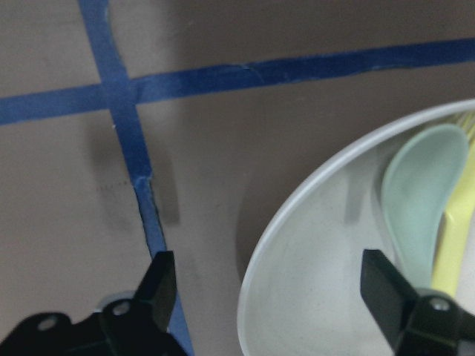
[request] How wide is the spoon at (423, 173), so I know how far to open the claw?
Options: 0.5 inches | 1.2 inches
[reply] 1.2 inches
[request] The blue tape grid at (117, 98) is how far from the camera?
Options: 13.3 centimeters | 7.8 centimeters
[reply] 13.3 centimeters
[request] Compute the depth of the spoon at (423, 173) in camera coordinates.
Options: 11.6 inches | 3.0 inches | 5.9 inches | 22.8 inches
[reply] 5.9 inches
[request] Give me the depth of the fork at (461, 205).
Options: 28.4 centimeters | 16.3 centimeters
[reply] 16.3 centimeters
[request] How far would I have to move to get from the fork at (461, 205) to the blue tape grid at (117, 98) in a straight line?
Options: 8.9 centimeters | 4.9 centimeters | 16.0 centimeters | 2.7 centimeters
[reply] 16.0 centimeters
